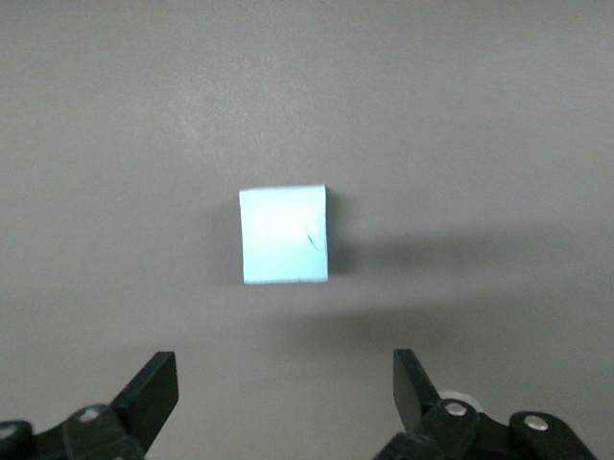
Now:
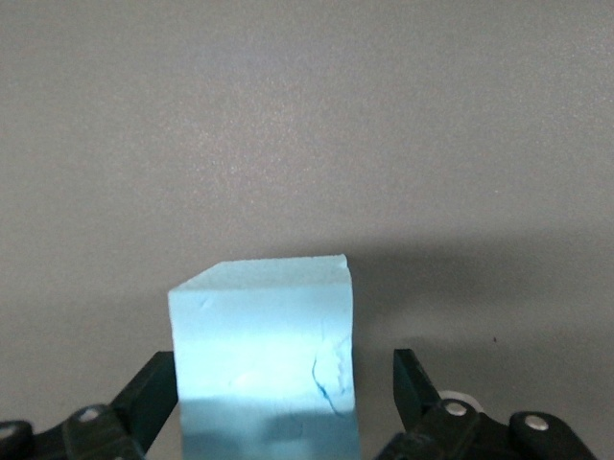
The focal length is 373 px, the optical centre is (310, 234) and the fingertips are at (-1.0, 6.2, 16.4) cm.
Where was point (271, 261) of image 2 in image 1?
[283, 187]
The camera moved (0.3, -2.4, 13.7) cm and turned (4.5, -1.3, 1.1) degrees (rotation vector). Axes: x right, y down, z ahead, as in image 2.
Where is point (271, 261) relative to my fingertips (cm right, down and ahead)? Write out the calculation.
In image 1: (283, 187)
Lens distortion: small
Without the rotation = (283, 187) rotated by (-4.5, 1.3, -1.1) degrees = (291, 217)
Shift in y = 217 - 261 = -44 px
Pixels from centre = 217 - 234 = -17 px
Depth = (focal length * move down - pixels from centre * move ahead) / shift = (373 * (-2.4) - (-17) * 13.7) / (-44) = (-895.2 - (-232.9)) / (-44) = -662.3 / (-44) = 15.1 cm
Right of the camera = (x - centre x) * depth / focal length = (271 - 310) * 15.1 / 373 = -1.6 cm
Down from the camera = (y - centre y) * depth / focal length = (261 - 234) * 15.1 / 373 = 1.1 cm
From the fingertips = (right, down, depth) - fingertips = (-1.6, 1.1, 15.1) - (-1.0, 6.2, 16.4) = (-0.6, -5.1, -1.3) cm
Between the fingers? no
